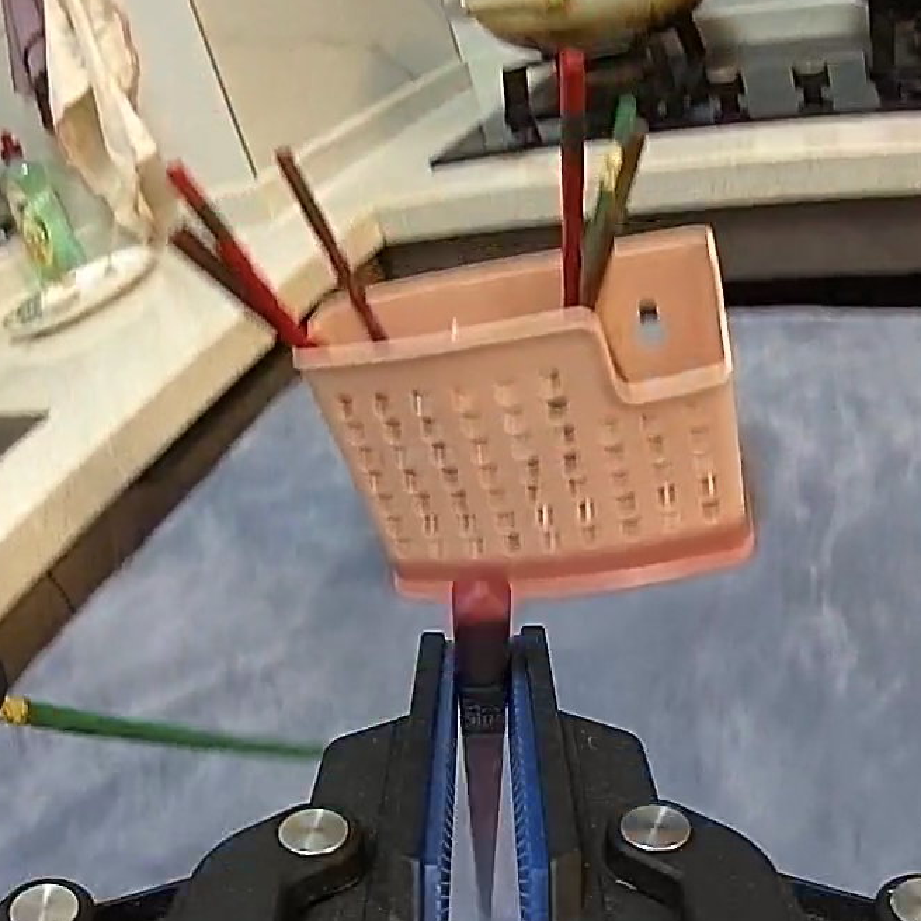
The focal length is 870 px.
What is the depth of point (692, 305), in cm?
38.6
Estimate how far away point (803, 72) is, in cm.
77.6
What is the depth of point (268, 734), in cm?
39.0
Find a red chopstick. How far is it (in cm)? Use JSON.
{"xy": [257, 298], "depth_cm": 35.8}
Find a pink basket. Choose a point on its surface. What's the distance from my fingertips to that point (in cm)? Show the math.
Where the fingertips would meet: pixel (492, 687), depth ≈ 12.9 cm
Pink basket: pixel (522, 437), depth ≈ 38.1 cm
Forward = object depth − fingertip depth = 38.1 − 12.9 = 25.2 cm
Right of the fingertips ≈ 1.5 cm
Down from the fingertips ≈ -4.1 cm
Total distance = √(forward² + right² + down²) = √(25.2² + 1.5² + (-4.1)²) = 25.6 cm
